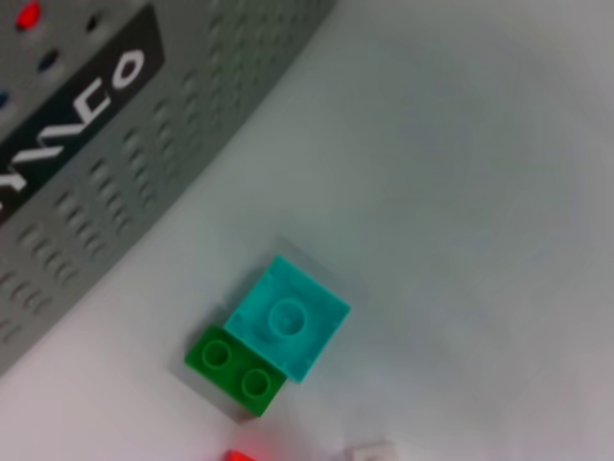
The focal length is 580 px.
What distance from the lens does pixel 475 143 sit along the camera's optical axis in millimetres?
233

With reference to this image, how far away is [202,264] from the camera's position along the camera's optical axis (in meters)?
0.20

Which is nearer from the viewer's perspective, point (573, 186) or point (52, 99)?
point (52, 99)

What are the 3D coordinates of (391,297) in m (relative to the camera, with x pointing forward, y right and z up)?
(0.210, 0.033, -0.023)

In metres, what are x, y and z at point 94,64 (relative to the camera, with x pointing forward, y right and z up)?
(0.101, -0.035, 0.029)

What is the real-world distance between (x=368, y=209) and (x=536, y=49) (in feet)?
0.35

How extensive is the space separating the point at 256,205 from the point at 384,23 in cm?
9.6

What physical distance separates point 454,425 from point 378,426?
0.03m

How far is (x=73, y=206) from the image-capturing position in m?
0.13

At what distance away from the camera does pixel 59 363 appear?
187 millimetres

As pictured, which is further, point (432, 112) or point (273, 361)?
point (432, 112)

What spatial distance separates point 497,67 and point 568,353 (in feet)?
0.39

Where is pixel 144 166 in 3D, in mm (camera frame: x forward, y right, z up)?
(149, -40, 17)

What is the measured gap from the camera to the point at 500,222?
0.23m

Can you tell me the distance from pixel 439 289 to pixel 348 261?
0.04m

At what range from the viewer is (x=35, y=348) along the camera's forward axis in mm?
187

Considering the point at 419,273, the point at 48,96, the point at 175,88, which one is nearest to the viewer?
the point at 48,96

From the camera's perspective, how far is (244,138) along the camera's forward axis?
8.59 inches

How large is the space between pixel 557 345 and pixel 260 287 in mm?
111

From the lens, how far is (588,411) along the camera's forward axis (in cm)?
21.0

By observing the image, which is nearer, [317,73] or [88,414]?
[88,414]

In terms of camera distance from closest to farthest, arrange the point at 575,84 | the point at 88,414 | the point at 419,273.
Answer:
the point at 88,414
the point at 419,273
the point at 575,84

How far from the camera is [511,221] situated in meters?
0.23
